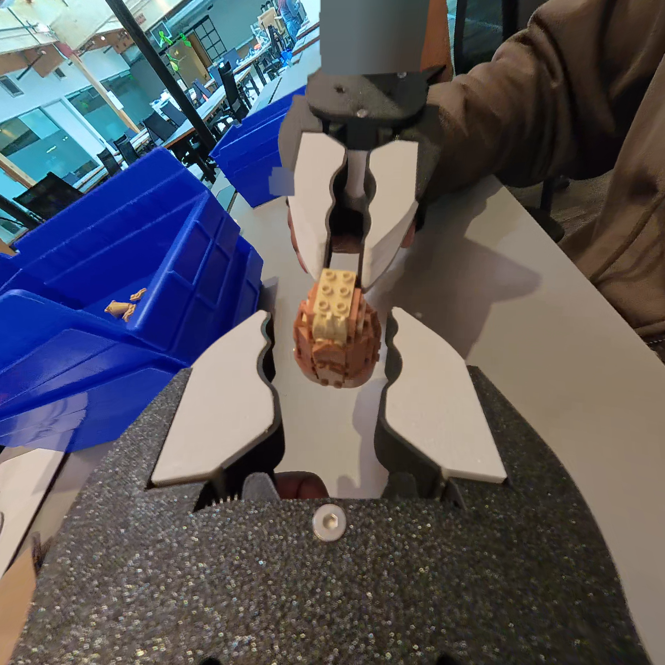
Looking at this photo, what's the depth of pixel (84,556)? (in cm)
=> Pixel (84,556) sits about 4.9 cm away.
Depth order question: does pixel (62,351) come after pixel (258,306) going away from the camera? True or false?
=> False
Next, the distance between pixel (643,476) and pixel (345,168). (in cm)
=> Around 22.0 cm, point to point.
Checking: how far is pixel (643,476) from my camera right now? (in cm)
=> Somewhere near 13.9 cm.
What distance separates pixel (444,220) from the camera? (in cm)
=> It's 31.2 cm away.
